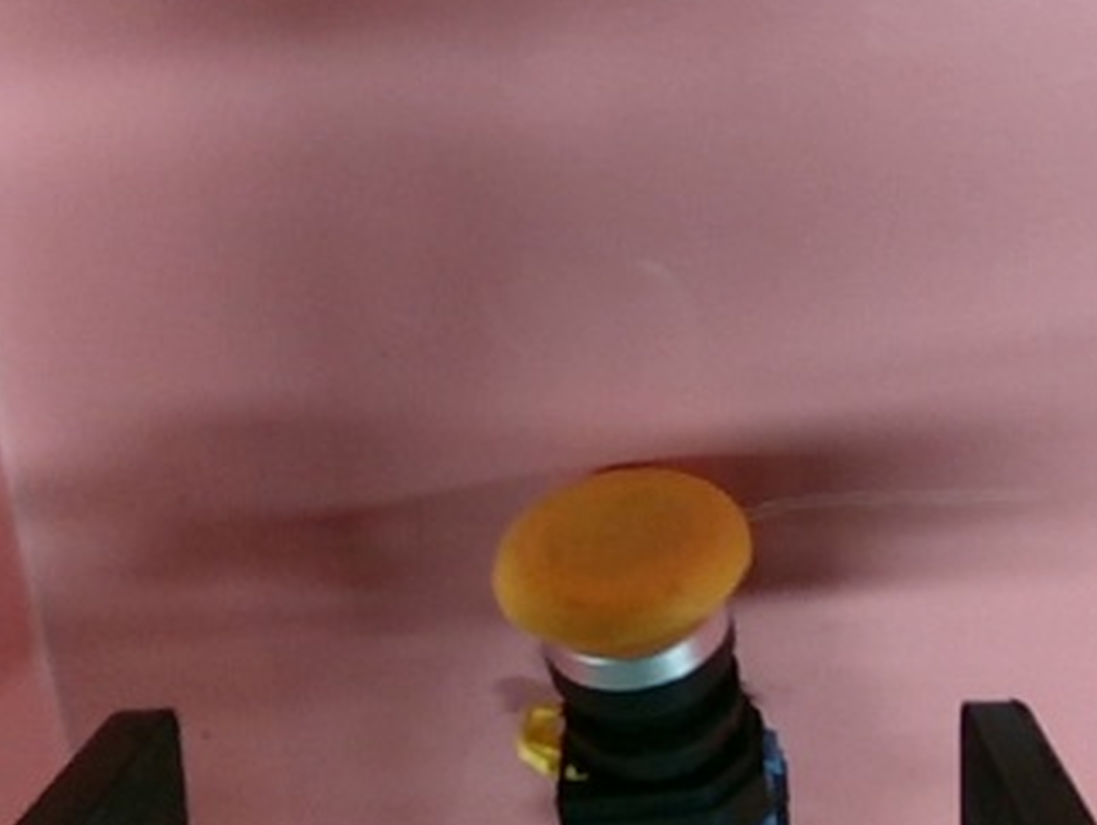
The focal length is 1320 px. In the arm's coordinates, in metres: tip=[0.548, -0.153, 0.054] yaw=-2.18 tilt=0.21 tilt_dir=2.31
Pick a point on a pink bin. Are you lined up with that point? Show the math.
Pink bin: pixel (659, 49)
Going straight down, the gripper lands at: (593, 611)
Offset right in the picture: about 0.010 m
Offset up in the picture: about 0.077 m
Picture right, in the arm's axes = (cos(yaw), sin(yaw)) = (cos(-2.18), sin(-2.18)) = (-0.572, -0.820)
Picture up, in the arm's axes = (-sin(yaw), cos(yaw)) = (0.820, -0.572)
Move = offset right * picture right + offset up * picture up = 0.010 * (-0.572, -0.820) + 0.077 * (0.820, -0.572) = (0.057, -0.052) m
Target = tip + move = (0.548, -0.153) + (0.057, -0.052) = (0.605, -0.205) m
Length of the move = sqrt(0.057^2 + (-0.052)^2) = 0.077 m
Lined up (within 0.02 m)? 0.077 >= 0.02, so no
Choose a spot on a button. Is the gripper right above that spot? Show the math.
Button: pixel (642, 751)
Going straight down, the gripper lands at: (593, 611)
Offset right in the picture: about 0.006 m
Offset up in the picture: about -0.025 m
Picture right, in the arm's axes = (cos(yaw), sin(yaw)) = (cos(-2.18), sin(-2.18)) = (-0.572, -0.820)
Picture up, in the arm's axes = (-sin(yaw), cos(yaw)) = (0.820, -0.572)
Move = offset right * picture right + offset up * picture up = 0.006 * (-0.572, -0.820) + (-0.025) * (0.820, -0.572) = (-0.024, 0.009) m
Target = tip + move = (0.548, -0.153) + (-0.024, 0.009) = (0.524, -0.144) m
Length of the move = sqrt((-0.024)^2 + 0.009^2) = 0.026 m
Lined up (within 0.02 m)? 0.026 >= 0.02, so no
